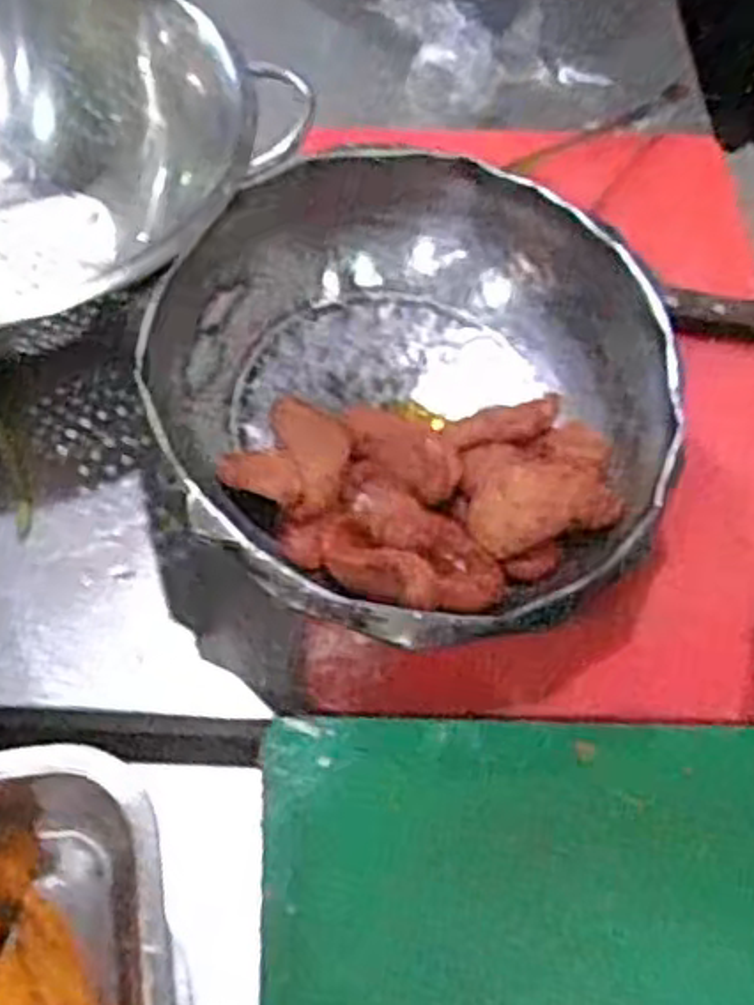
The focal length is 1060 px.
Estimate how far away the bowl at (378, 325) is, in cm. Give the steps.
Edges: (135, 383), (682, 383)
Physical span: about 29.8 cm
Apparent span = 682 - 135 = 547 px
Depth = focal length * physical span / apparent span = 1060 * 29.8 / 547 = 57.7 cm
